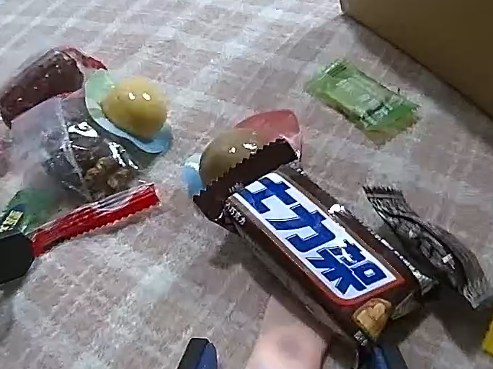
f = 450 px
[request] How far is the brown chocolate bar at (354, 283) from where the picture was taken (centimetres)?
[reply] ~11.7 cm
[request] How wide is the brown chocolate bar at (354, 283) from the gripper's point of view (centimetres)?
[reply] ~2.8 cm
